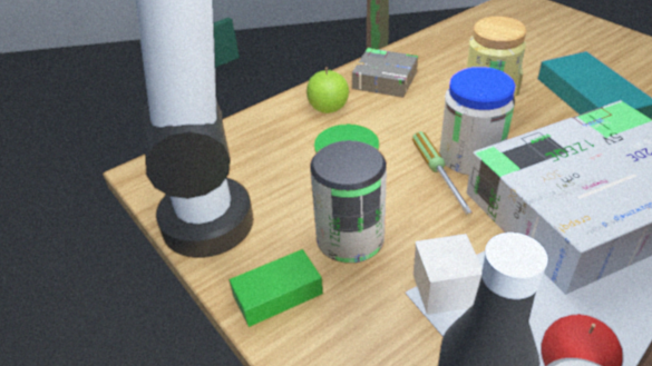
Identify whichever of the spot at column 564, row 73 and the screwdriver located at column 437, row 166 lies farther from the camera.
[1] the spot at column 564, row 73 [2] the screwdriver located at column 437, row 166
[1] the spot at column 564, row 73
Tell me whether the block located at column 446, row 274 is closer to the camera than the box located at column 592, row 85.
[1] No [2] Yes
[2] Yes
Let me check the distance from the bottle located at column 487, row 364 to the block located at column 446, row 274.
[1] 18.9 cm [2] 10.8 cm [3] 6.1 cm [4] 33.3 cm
[1] 18.9 cm
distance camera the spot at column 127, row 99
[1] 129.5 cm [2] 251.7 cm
[2] 251.7 cm
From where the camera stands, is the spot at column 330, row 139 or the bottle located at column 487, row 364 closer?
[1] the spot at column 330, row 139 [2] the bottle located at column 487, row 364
[2] the bottle located at column 487, row 364
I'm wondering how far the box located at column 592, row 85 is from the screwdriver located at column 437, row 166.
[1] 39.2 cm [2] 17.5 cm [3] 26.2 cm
[3] 26.2 cm
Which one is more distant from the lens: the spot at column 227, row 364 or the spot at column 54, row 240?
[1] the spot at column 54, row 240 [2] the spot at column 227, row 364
[1] the spot at column 54, row 240
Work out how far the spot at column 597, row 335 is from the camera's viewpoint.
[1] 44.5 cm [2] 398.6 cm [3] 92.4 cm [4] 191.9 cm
[1] 44.5 cm
